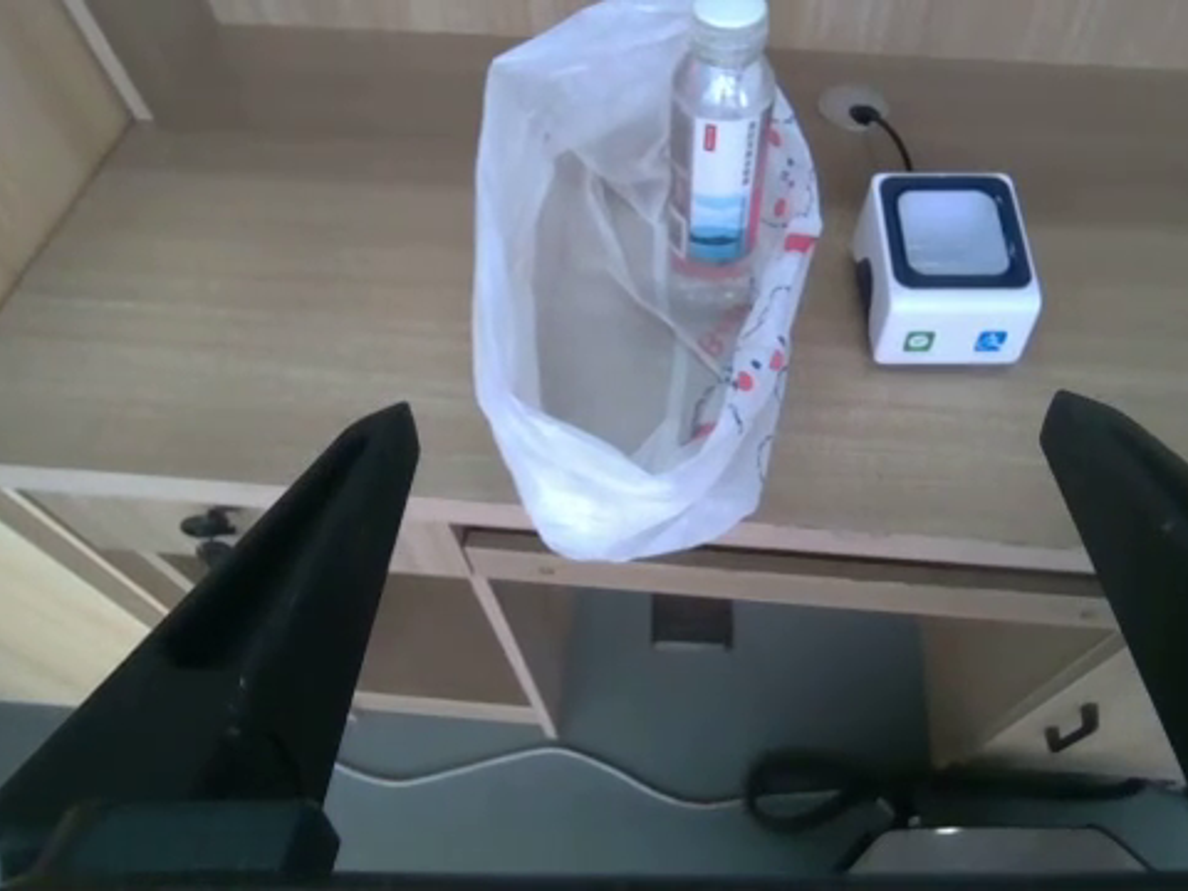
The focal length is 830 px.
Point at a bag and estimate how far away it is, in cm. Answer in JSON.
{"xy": [632, 374], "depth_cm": 51.7}
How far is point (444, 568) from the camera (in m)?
0.599
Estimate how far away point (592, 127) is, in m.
0.571
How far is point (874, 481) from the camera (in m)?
0.481
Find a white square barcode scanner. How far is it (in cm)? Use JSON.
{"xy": [944, 271], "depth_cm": 49.6}
